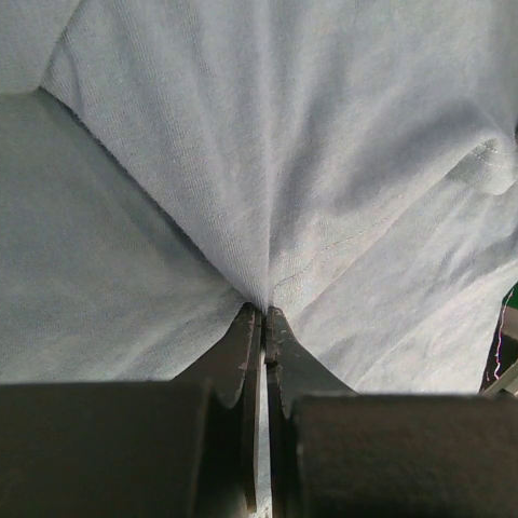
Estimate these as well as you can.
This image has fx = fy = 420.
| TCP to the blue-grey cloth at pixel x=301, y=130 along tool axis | 5.5cm. |
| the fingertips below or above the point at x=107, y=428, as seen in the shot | Above. |
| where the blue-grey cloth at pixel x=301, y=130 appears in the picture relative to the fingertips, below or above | Above. |
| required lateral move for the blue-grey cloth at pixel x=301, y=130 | Right. |
